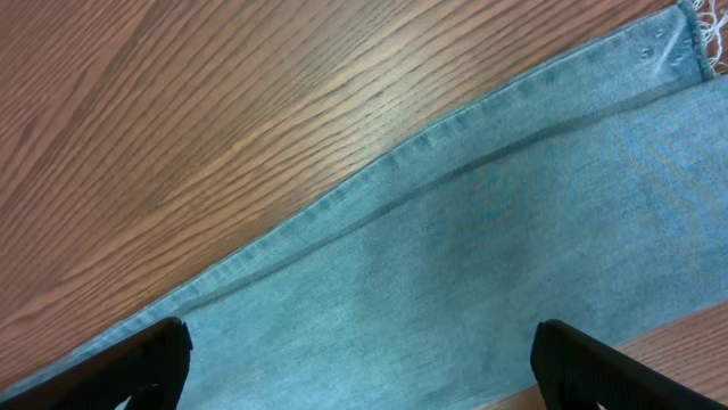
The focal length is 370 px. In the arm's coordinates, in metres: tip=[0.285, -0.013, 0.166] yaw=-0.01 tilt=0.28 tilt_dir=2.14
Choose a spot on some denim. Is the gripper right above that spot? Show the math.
Denim: pixel (539, 212)
Spot straight below the gripper: (400, 205)
Offset right in the picture ~ 0.095 m
Offset up in the picture ~ -0.001 m
Picture right, in the arm's axes = (cos(yaw), sin(yaw)) = (cos(-0.01), sin(-0.01)) = (1.000, -0.010)
Picture up, in the arm's axes = (-sin(yaw), cos(yaw)) = (0.010, 1.000)
Move = offset right * picture right + offset up * picture up = 0.095 * (1.000, -0.010) + (-0.001) * (0.010, 1.000) = (0.095, -0.002) m
New position = tip + move = (0.285, -0.013) + (0.095, -0.002) = (0.380, -0.015) m
Length of the move = sqrt(0.095**2 + (-0.002)**2) = 0.095 m
Lined up (within 0.02 m)? 0.095 >= 0.02, so no
